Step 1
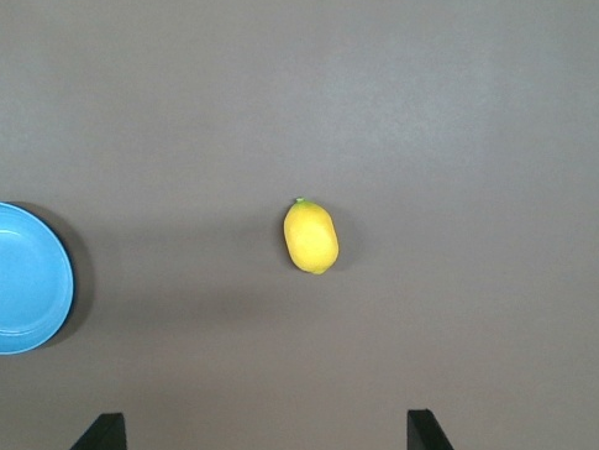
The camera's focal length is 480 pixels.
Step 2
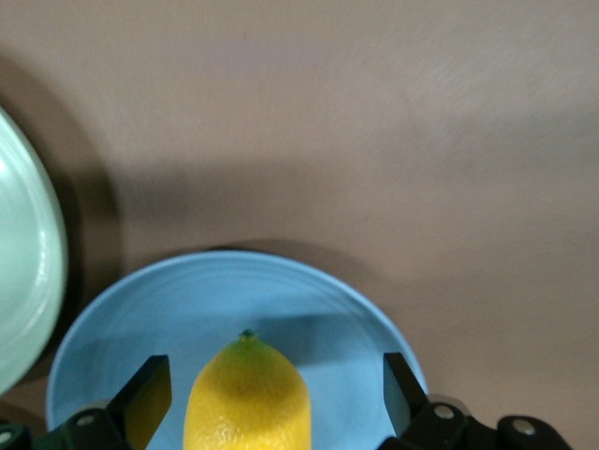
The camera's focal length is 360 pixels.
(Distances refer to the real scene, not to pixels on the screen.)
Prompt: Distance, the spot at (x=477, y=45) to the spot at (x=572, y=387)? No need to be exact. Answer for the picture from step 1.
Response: approx. 18 inches

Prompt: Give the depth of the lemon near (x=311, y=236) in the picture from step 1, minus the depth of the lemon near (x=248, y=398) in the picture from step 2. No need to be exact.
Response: 15 inches

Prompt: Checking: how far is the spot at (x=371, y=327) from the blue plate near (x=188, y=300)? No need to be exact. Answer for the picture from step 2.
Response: approx. 4 inches

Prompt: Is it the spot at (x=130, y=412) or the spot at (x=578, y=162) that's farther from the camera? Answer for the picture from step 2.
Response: the spot at (x=578, y=162)

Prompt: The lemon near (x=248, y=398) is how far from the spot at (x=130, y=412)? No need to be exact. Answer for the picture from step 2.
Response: approx. 2 inches

